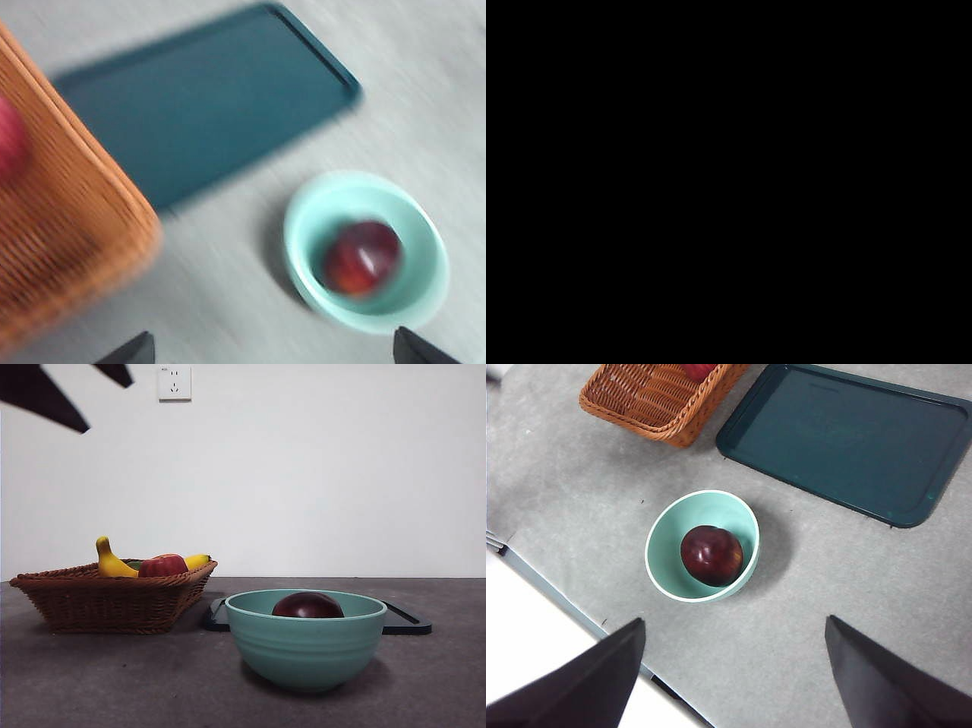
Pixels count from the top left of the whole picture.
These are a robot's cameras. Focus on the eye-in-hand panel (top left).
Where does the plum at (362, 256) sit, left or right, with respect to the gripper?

Right

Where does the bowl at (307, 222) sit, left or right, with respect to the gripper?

Right

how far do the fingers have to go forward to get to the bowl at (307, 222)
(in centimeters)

23.1 centimeters

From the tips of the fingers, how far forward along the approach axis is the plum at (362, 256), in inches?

7.4 inches

